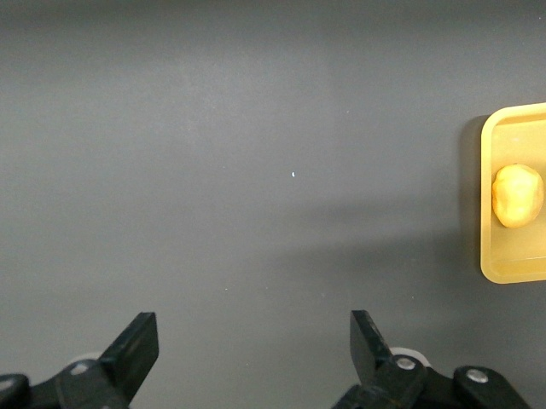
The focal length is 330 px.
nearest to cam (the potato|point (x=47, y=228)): The potato
